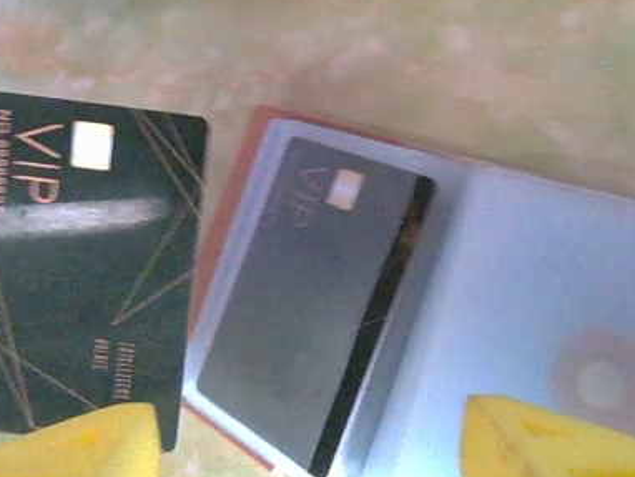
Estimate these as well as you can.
**If a gripper meant to grasp the rightmost of the thin credit card at pixel x=333, y=241 or the dark VIP card at pixel x=92, y=185 in the image slipped onto the other one, which did it end up grasping?**
the dark VIP card

**Suppose the thin credit card at pixel x=333, y=241 is rotated so it points at the dark VIP card at pixel x=92, y=185. Does it then point right or left in the camera's view?**
left

